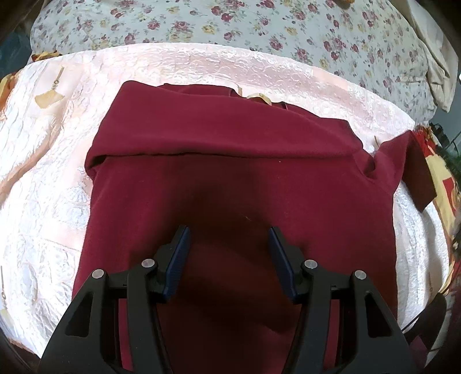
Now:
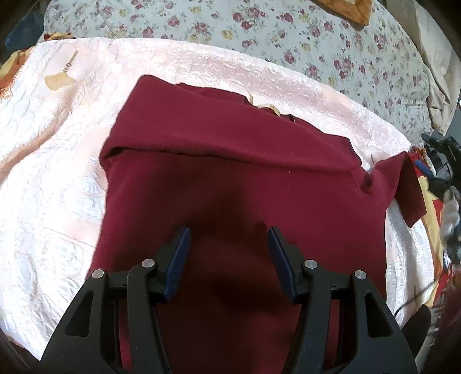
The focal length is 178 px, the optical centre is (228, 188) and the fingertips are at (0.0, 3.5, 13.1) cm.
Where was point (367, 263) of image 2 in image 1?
[375, 255]
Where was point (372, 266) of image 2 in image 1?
[380, 258]
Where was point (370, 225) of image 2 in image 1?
[377, 212]
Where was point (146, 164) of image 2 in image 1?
[128, 169]
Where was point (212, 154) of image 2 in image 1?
[194, 152]
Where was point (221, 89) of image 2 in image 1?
[207, 84]
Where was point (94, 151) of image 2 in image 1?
[81, 162]
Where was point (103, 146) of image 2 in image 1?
[86, 156]
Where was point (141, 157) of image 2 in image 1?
[123, 163]
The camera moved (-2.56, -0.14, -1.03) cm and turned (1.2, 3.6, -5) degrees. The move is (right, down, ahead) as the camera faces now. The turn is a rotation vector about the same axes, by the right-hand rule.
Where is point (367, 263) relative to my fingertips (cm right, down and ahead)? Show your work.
In image 1: (375, 255)
Lens distortion: too large to triangulate
Estimated depth ≈ 14.1 cm
Right of the camera ≈ 15.6 cm
Down from the camera ≈ 8.5 cm
From the fingertips = (right, down, depth) - fingertips = (15.6, 8.5, 14.1) - (0.0, 3.5, 13.1) = (15.6, 5.0, 1.0) cm
Would closing now pinch that exact spot? no
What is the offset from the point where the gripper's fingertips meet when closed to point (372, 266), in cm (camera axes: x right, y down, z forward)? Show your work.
In image 1: (380, 258)
Lens distortion: too large to triangulate
Estimated depth ≈ 13.9 cm
Right of the camera ≈ 16.5 cm
Down from the camera ≈ 9.0 cm
From the fingertips = (right, down, depth) - fingertips = (16.5, 9.0, 13.9) - (0.0, 3.5, 13.1) = (16.5, 5.5, 0.8) cm
Would closing now pinch that exact spot? no
